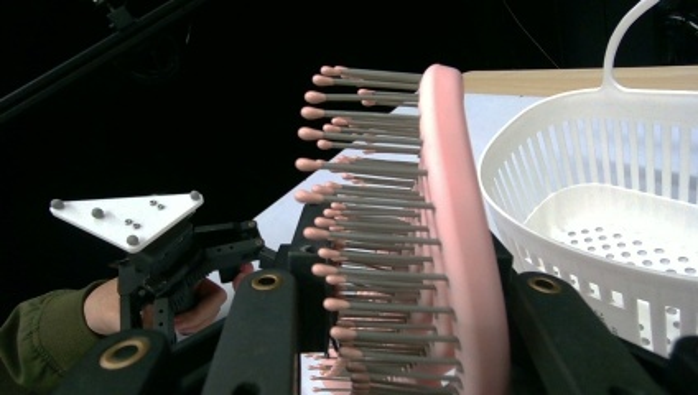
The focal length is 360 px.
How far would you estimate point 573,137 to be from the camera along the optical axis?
0.752 feet

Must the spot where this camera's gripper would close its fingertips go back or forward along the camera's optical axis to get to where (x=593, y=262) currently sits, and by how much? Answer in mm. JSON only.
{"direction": "forward", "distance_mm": 20}

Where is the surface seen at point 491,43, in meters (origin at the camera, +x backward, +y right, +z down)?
(-1.303, 0.523, -0.563)

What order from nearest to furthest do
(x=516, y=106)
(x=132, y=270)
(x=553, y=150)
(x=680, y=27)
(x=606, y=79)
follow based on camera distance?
(x=606, y=79) → (x=553, y=150) → (x=132, y=270) → (x=516, y=106) → (x=680, y=27)

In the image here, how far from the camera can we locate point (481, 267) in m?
0.061

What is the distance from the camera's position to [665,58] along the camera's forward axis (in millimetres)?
1111

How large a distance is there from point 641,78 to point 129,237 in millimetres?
497

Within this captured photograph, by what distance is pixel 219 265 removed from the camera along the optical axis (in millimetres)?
298

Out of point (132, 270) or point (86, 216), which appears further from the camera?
point (132, 270)

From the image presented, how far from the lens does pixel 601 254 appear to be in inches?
9.16

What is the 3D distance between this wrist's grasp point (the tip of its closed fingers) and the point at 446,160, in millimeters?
47

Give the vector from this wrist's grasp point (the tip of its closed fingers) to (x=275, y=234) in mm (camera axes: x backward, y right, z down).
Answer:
(-349, -102, 42)

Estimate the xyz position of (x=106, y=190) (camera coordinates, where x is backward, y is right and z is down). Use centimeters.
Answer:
(-89.8, -61.2, -1.8)

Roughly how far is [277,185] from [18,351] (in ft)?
2.666

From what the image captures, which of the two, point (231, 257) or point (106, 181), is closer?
point (231, 257)

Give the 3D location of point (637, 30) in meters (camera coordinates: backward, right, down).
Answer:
(-1.039, 0.846, -0.488)

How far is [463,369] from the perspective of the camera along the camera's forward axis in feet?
0.199

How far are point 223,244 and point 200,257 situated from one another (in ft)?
0.078

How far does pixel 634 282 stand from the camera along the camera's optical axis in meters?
0.125

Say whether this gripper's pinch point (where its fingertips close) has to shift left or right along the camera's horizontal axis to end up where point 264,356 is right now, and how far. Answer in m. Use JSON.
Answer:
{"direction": "left", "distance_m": 0.021}

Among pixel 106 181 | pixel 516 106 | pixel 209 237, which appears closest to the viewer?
pixel 209 237

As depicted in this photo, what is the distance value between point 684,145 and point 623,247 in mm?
75

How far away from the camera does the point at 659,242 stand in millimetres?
222

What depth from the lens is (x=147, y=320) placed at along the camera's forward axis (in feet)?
0.866

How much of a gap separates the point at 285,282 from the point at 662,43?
147.3cm

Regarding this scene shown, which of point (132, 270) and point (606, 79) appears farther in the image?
point (132, 270)

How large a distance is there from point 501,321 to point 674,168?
212 mm
